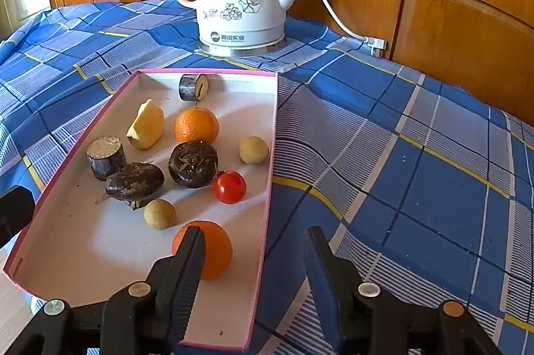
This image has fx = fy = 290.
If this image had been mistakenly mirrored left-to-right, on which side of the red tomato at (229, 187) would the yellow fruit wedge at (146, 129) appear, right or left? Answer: Right
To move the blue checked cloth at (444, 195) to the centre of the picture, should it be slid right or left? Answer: Left
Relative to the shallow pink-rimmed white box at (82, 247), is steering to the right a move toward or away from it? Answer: Away from
